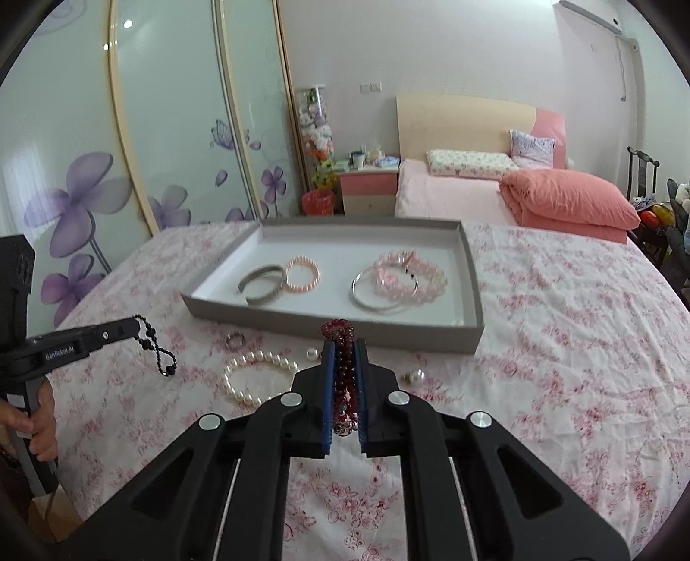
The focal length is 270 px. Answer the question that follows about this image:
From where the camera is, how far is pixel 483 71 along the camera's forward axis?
1.397 m

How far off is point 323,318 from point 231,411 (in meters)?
0.115

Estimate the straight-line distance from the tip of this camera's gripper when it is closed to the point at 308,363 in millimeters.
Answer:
110

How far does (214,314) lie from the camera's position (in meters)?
0.277

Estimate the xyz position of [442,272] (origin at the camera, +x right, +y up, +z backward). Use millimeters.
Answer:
(112, 9, -292)

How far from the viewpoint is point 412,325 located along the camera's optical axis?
204mm

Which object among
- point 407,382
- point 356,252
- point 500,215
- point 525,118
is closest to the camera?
point 407,382

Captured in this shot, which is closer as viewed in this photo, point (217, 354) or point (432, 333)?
point (432, 333)

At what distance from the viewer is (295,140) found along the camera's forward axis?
206.3 centimetres

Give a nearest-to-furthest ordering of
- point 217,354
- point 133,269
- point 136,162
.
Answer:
point 217,354
point 133,269
point 136,162

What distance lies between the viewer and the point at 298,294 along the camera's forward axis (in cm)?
30.8

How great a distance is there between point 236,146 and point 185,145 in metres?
0.418

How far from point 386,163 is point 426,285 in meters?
1.856

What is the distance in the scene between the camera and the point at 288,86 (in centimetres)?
180.0

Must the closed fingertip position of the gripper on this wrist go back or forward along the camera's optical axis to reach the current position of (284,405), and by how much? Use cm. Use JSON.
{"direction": "back", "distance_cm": 5.9}

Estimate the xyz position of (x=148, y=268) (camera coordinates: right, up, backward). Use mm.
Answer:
(-401, 25, -437)

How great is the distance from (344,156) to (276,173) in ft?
2.121

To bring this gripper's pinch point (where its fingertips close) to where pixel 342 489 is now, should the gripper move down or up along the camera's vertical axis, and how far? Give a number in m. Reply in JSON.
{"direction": "down", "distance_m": 0.101}

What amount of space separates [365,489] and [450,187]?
1.584 metres

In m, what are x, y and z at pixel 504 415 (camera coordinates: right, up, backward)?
(0.122, -0.103, -0.157)

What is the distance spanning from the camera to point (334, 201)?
6.888ft

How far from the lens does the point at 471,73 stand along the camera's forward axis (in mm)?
1440

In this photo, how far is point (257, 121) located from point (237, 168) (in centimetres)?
41.6

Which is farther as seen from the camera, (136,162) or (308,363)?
(136,162)

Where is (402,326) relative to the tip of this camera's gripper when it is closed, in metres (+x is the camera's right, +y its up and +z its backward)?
(0.045, 0.000, -0.078)

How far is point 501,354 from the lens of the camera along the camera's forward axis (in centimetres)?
20.3
